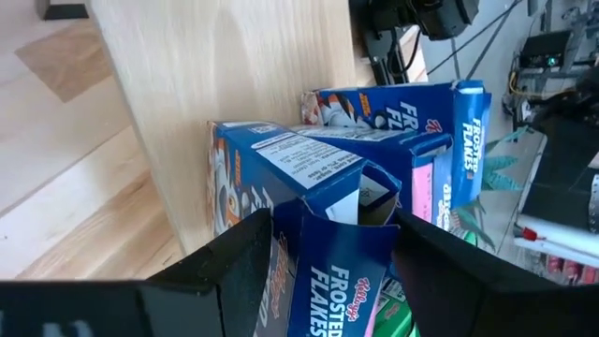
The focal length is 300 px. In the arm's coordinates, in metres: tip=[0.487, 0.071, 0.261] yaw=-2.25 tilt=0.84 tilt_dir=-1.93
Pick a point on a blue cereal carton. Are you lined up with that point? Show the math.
Blue cereal carton: pixel (339, 267)
Spot straight below the gripper: (233, 196)
Offset right in the picture: about -0.016 m (as if seen from straight overhead; perspective puts the point's pixel right of the landing spot)
Offset up in the picture: about -0.007 m
Picture right, in the arm's axes = (cos(yaw), sin(yaw)) = (cos(-2.25), sin(-2.25)) = (-0.628, -0.778)
Picture up, in the arm's axes = (-sin(yaw), cos(yaw)) = (0.778, -0.628)
Move = offset right * picture right + offset up * picture up = -0.016 * (-0.628, -0.778) + (-0.007) * (0.778, -0.628) = (0.005, 0.017) m
Target = tip + move = (0.487, 0.071) + (0.005, 0.017) = (0.492, 0.088) m
Length of the move = sqrt(0.005^2 + 0.017^2) = 0.018 m
Lined up (within 0.02 m)? 0.018 < 0.02, so yes
